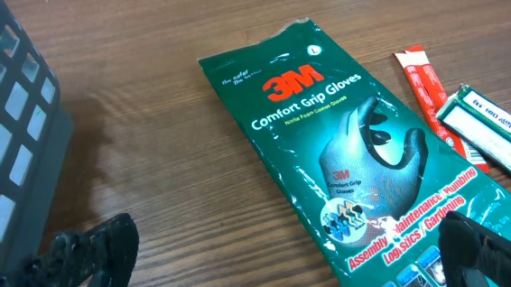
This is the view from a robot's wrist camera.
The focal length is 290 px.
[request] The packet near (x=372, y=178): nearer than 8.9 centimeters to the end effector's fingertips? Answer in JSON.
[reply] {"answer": false}
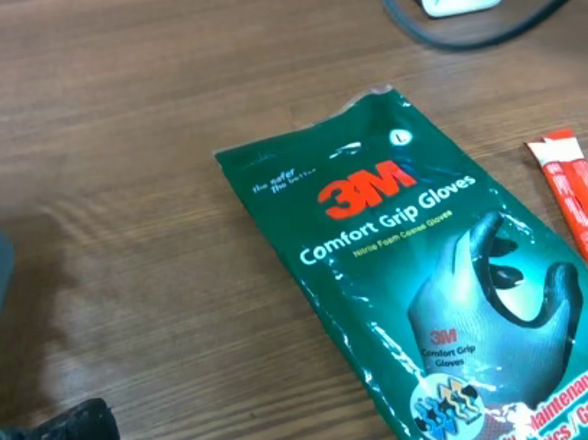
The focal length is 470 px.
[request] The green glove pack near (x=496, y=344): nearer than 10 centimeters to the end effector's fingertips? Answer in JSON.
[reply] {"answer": false}
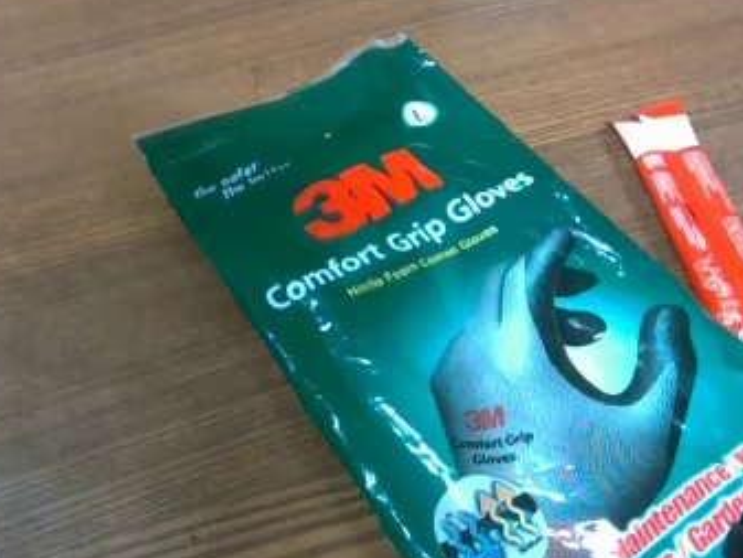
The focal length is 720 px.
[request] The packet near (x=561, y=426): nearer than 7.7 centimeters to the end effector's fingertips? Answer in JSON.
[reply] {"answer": false}
